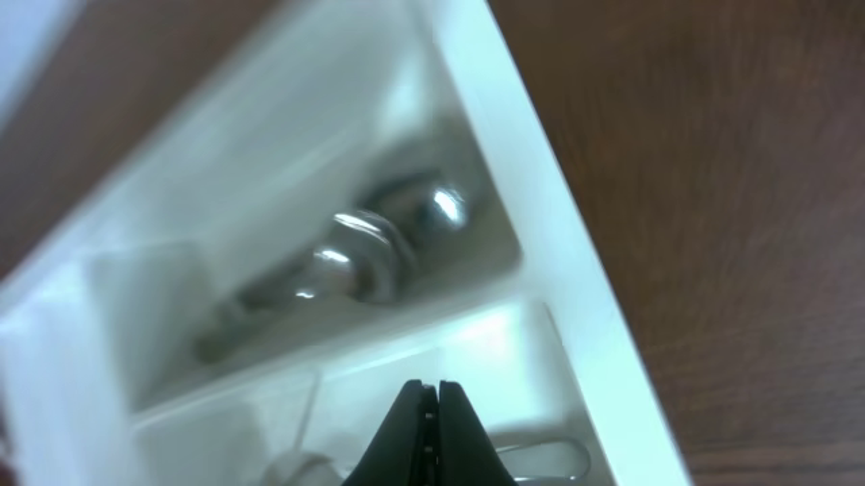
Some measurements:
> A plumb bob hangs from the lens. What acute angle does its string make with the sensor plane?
62 deg
